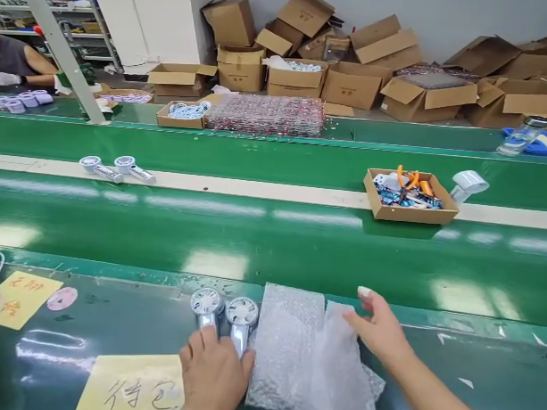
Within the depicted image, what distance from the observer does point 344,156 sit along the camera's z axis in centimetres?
122.8

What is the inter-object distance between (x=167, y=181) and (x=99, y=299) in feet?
1.387

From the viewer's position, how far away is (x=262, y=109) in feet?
3.488

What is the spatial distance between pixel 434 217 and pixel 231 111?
843mm

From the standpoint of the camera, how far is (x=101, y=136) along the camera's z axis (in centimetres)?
117.4

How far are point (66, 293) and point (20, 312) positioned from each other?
8.0 cm

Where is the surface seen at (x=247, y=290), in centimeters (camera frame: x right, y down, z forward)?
(-5.6, 22.4, 63.5)

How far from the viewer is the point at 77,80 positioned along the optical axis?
89.6cm

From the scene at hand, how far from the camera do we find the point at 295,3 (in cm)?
258.8

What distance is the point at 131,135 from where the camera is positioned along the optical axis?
1.159m

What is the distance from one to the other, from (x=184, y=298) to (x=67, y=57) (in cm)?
107.0

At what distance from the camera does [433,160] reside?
126.8cm

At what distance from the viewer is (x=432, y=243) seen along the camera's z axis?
81.5cm

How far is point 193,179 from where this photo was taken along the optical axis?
34.70 inches

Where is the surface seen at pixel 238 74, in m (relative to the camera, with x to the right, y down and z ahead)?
(-0.392, -1.949, 2.804)

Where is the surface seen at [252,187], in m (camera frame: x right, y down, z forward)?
(-0.068, -0.081, 0.893)
